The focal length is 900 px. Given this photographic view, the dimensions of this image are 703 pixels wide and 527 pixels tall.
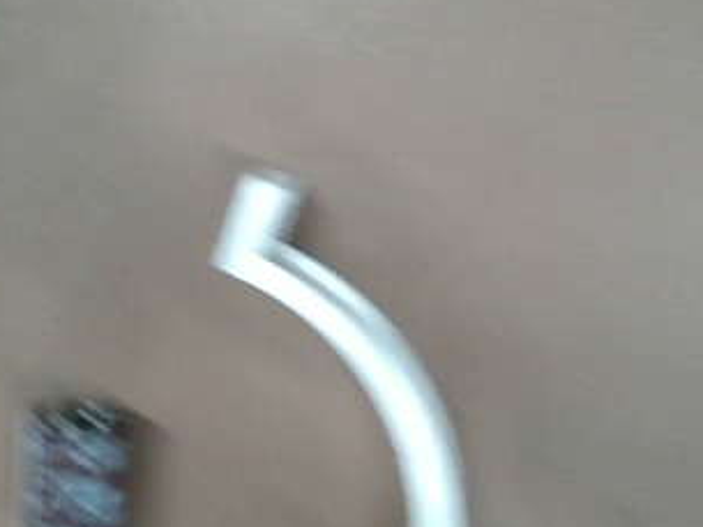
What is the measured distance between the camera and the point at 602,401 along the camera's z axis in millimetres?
244

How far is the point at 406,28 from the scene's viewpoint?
0.768ft

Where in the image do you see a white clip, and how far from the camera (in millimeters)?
[416, 472], 230 millimeters

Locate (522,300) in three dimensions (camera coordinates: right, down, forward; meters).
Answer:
(0.045, 0.010, 0.242)

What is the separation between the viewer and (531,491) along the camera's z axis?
0.823 ft

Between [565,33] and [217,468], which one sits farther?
[217,468]

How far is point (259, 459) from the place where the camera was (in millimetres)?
259

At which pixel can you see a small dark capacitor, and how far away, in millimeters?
(81, 495), 235 millimeters

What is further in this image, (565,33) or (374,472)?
(374,472)

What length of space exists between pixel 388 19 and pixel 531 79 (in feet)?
0.131

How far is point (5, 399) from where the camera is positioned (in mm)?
265

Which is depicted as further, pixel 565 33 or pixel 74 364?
pixel 74 364

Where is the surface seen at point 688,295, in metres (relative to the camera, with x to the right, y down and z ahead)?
(0.088, 0.008, 0.237)

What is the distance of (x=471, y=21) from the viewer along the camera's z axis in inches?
9.13

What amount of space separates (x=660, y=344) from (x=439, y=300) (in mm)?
59

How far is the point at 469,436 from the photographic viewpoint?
250 mm

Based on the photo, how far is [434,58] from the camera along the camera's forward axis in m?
0.235

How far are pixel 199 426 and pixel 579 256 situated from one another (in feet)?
0.386

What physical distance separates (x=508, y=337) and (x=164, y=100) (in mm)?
114
